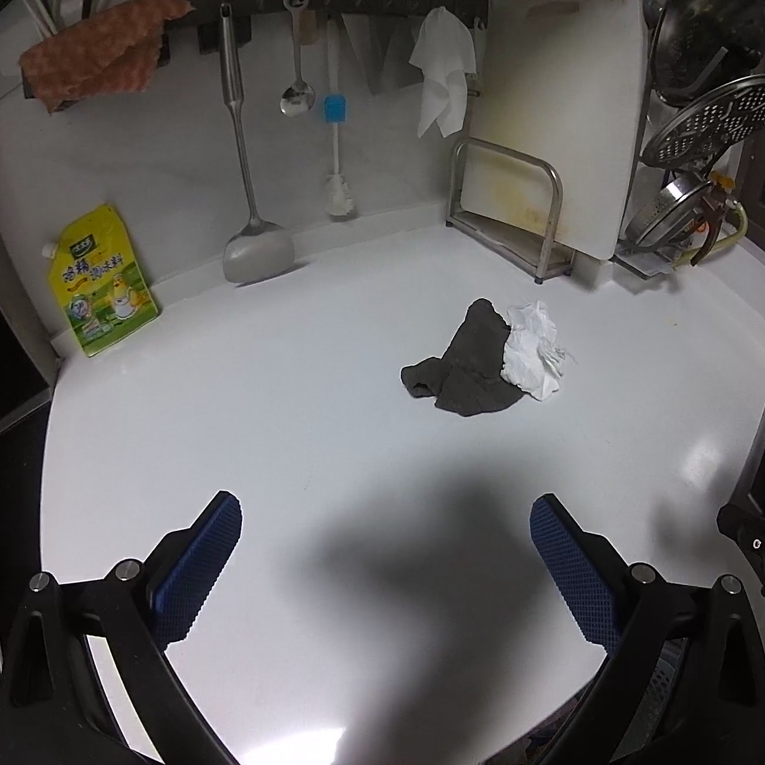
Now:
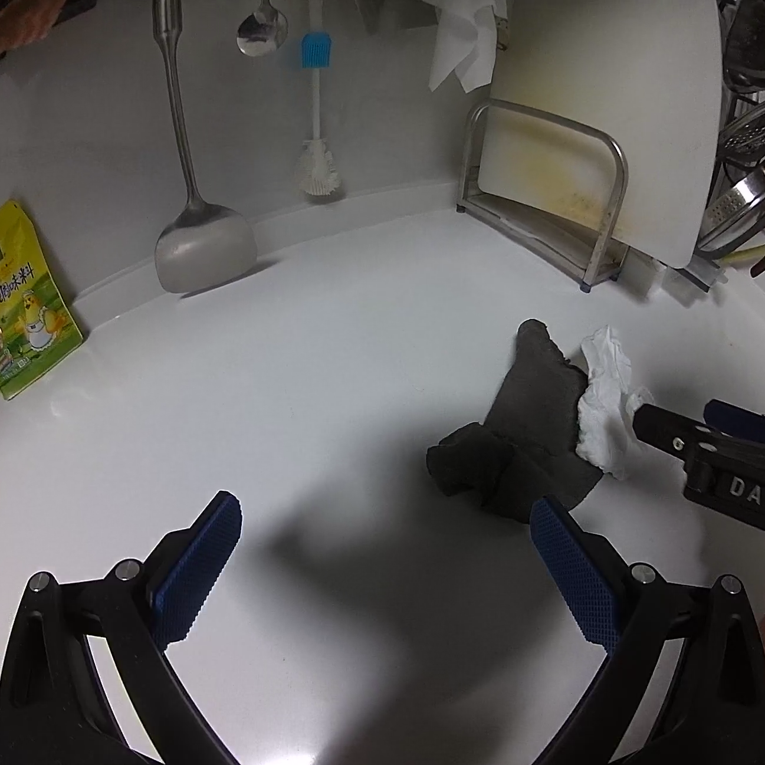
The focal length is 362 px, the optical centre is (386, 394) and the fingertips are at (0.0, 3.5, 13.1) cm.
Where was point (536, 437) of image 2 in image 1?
[475, 367]
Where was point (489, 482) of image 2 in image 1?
[437, 385]
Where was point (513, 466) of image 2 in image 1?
[452, 376]
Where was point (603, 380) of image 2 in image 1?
[524, 333]
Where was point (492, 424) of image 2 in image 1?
[447, 359]
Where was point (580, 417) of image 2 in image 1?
[504, 354]
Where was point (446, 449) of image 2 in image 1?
[412, 367]
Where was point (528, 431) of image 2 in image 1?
[470, 363]
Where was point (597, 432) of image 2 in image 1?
[517, 364]
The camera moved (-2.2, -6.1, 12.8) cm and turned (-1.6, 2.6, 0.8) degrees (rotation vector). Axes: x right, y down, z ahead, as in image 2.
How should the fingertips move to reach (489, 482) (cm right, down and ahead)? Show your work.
Same point in image 1: (437, 385)
Lens distortion: small
Corrected for the turn = (437, 385) rotated by (1.6, -2.6, -0.8) degrees = (420, 374)
Shift in y = 374 − 482 = -108 px
Pixels from centre = 374 − 394 = -20 px
Depth = (focal length × move down − pixels from centre × move ahead) / shift = (362 × (-6.1) − (-20) × 12.8) / (-108) = (-2208.2 − (-256)) / (-108) = -1952.2 / (-108) = 18.1 cm
Right of the camera ≈ 5.4 cm
Down from the camera ≈ 4.6 cm
From the fingertips = (right, down, depth) − fingertips = (5.4, 4.6, 18.1) − (0.0, 3.5, 13.1) = (5.4, 1.1, 5.0) cm
Is that point where the fingertips would close? no
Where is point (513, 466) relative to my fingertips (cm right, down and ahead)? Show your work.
Same point in image 1: (452, 376)
Lens distortion: small
Corrected for the turn = (452, 376) rotated by (1.6, -2.6, -0.8) degrees = (435, 365)
Shift in y = 365 − 466 = -101 px
Pixels from centre = 365 − 394 = -29 px
Depth = (focal length × move down − pixels from centre × move ahead) / shift = (362 × (-6.1) − (-29) × 12.8) / (-101) = (-2208.2 − (-371.2)) / (-101) = -1837 / (-101) = 18.2 cm
Right of the camera ≈ 6.8 cm
Down from the camera ≈ 3.8 cm
From the fingertips = (right, down, depth) − fingertips = (6.8, 3.8, 18.2) − (0.0, 3.5, 13.1) = (6.8, 0.3, 5.1) cm
Is that point where the fingertips would close? no
